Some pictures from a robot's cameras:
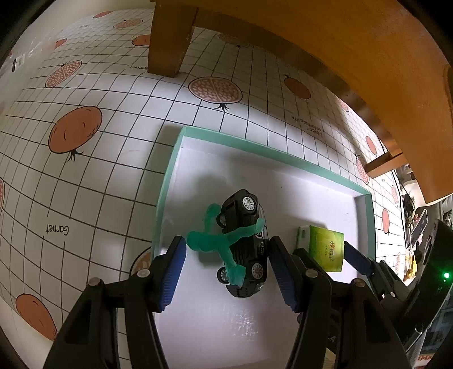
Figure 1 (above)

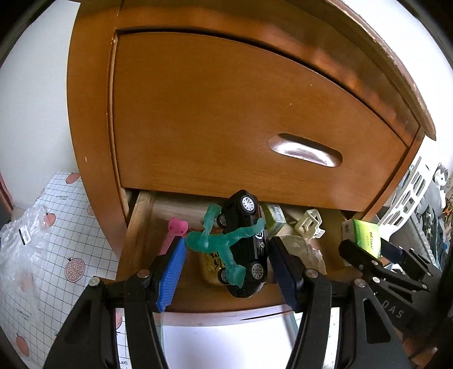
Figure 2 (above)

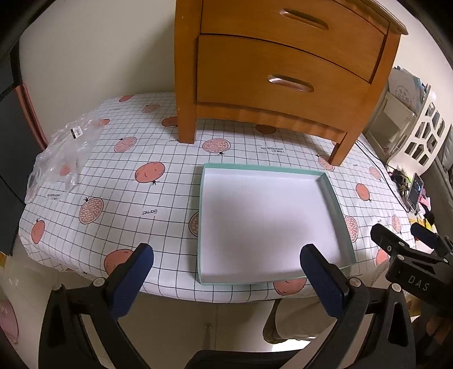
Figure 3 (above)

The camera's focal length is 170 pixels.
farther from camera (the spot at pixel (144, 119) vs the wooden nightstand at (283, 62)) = the spot at pixel (144, 119)
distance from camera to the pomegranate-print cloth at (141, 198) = 30.9cm
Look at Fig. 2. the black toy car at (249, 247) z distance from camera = 10.4cm
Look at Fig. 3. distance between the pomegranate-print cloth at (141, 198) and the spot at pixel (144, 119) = 31.1cm
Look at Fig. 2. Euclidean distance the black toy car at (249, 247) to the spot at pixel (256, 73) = 12.4cm
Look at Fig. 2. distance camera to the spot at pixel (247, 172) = 16.7cm
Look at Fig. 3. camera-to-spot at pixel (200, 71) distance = 26.6cm
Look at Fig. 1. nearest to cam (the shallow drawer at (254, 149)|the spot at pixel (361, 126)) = the shallow drawer at (254, 149)
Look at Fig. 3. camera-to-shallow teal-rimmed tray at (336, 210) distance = 30.7cm
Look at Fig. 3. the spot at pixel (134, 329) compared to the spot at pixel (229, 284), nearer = the spot at pixel (229, 284)
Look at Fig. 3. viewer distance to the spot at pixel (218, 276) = 23.8cm
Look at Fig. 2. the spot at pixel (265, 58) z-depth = 9.8cm
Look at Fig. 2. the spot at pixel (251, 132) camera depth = 13.9cm
